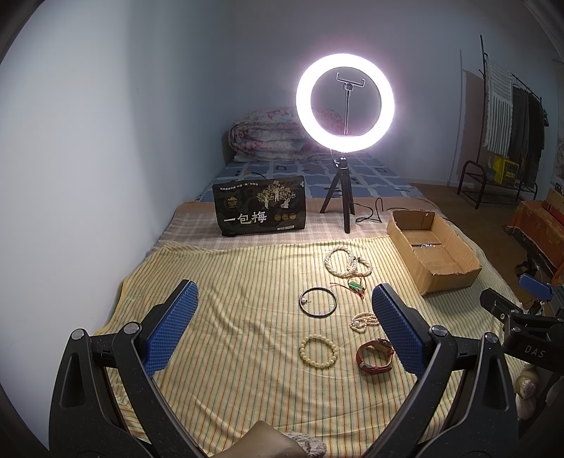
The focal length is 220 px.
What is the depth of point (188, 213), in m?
0.682
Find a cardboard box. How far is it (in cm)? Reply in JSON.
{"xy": [437, 258], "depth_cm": 44.0}
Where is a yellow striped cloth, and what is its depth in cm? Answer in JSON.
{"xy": [235, 369], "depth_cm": 26.5}
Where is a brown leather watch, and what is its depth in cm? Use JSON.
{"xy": [382, 345], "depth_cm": 26.9}
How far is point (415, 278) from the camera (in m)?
0.385
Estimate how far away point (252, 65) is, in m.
1.342
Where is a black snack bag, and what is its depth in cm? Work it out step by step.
Location: (249, 205)
Edges: (216, 210), (305, 201)
Span in the image = √((305 - 216)² + (210 - 201)²) = 89 px
True span ≈ 23.3 cm
Depth = focal length · true span / span in the image = 220 · 23.3 / 89 = 57.6 cm
